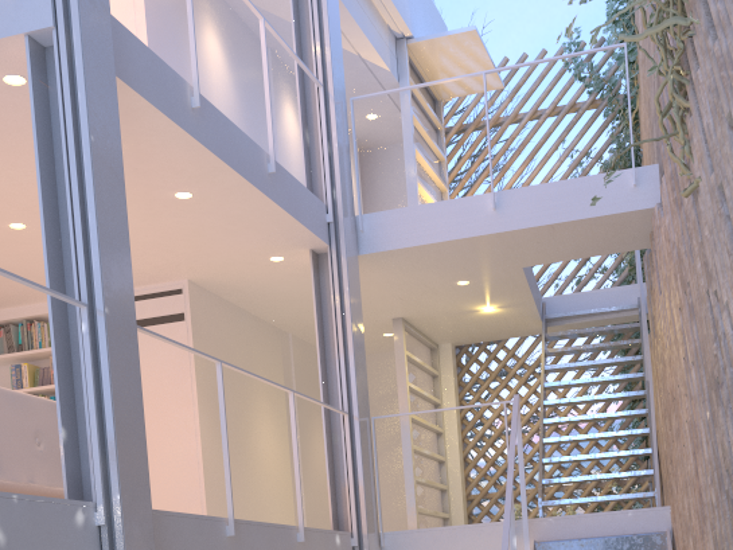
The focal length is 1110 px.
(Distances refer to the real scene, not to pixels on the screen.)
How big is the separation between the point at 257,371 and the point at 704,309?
136 inches

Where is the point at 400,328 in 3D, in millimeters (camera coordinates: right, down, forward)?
(173, 276, 5932)

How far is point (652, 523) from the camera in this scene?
13.9 ft

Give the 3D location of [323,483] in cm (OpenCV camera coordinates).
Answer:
(-25, 112, 618)

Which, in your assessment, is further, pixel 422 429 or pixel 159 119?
pixel 422 429

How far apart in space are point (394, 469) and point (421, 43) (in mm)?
2217

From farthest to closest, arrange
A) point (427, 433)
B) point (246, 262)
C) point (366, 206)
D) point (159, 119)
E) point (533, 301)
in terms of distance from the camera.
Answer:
1. point (366, 206)
2. point (427, 433)
3. point (533, 301)
4. point (246, 262)
5. point (159, 119)

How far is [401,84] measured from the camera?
6243 millimetres

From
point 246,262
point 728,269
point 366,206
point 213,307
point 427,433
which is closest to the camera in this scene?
point 728,269

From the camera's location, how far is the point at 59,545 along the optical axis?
2.60 m

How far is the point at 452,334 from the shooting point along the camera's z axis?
6357 millimetres

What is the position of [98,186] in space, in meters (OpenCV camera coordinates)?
(-0.66, -0.19, 3.01)

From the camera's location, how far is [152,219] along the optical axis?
441 centimetres

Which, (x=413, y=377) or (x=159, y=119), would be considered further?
(x=413, y=377)

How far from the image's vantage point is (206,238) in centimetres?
464

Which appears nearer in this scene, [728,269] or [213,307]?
[728,269]

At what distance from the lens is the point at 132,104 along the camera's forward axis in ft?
11.6

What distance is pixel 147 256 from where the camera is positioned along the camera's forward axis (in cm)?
480

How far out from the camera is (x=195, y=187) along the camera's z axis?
13.6ft

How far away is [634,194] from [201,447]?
208 cm

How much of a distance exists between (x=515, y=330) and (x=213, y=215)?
8.00ft

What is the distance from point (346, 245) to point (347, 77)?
5.29ft

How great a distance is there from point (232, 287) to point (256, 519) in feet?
3.50
